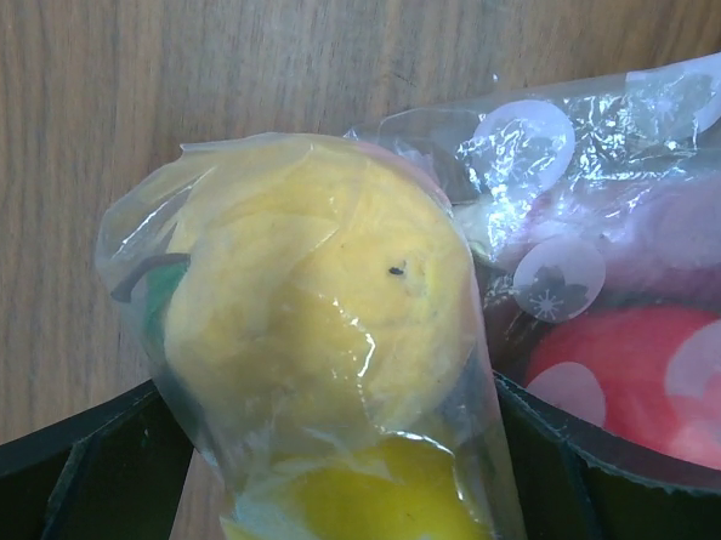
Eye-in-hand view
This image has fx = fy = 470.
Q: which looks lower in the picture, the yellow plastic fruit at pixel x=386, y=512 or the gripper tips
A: the yellow plastic fruit at pixel x=386, y=512
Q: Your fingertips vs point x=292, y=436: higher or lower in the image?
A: higher
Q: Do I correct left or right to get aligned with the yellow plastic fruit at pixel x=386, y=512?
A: right
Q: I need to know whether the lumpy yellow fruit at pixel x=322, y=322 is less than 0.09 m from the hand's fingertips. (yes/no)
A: yes
